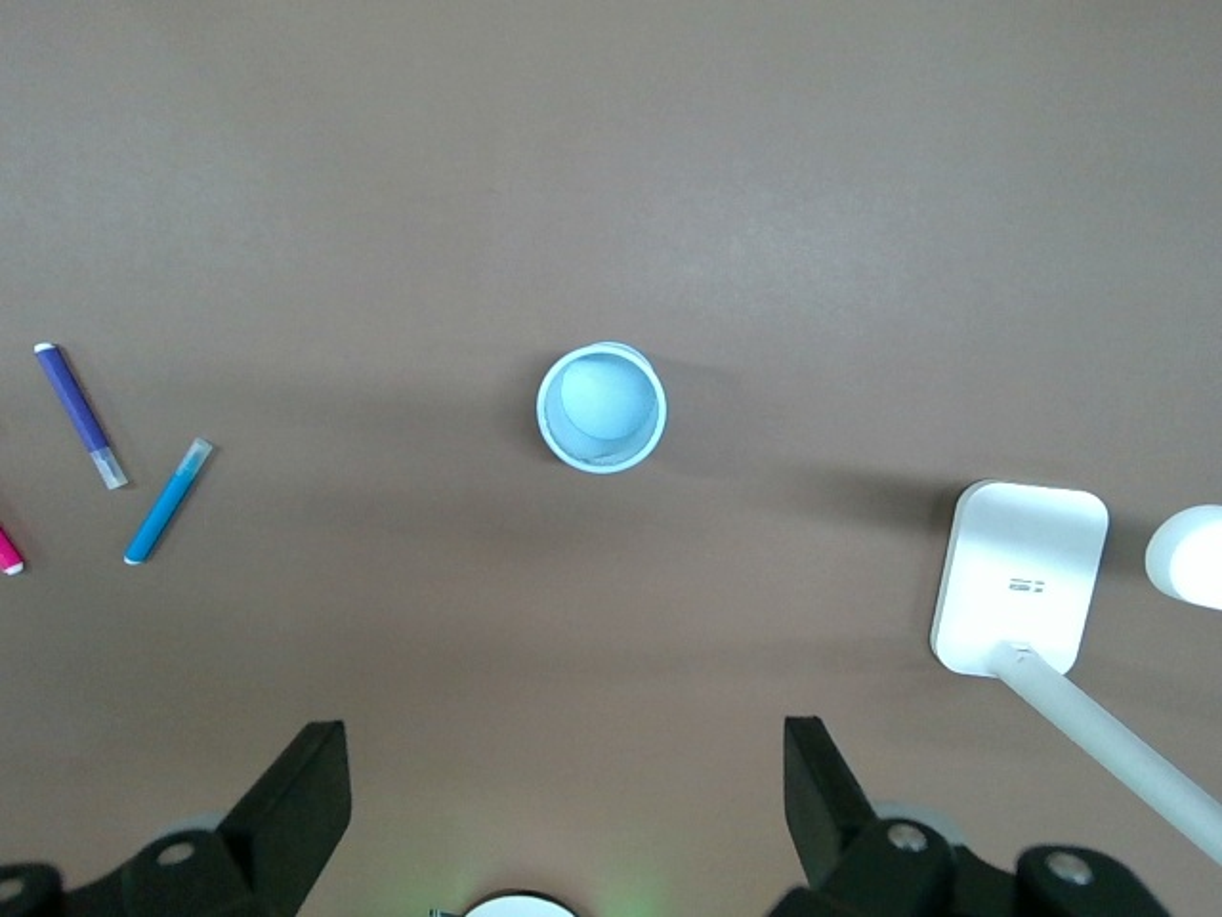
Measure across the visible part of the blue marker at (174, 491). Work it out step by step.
Actual size ≈ 13.0 cm
Endpoints: (131, 563), (206, 441)
Size in the image = √((206 - 131)² + (563 - 441)²) = 143 px
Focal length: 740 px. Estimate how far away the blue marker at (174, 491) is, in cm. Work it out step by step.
Distance from the camera = focal length × actual size / size in the image = 740 × 13.0 / 143 = 67.3 cm
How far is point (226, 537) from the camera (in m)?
0.650
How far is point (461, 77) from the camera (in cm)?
56.7
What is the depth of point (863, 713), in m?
0.653
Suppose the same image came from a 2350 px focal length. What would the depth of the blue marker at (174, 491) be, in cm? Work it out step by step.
Distance from the camera = focal length × actual size / size in the image = 2350 × 13.0 / 143 = 213.6 cm
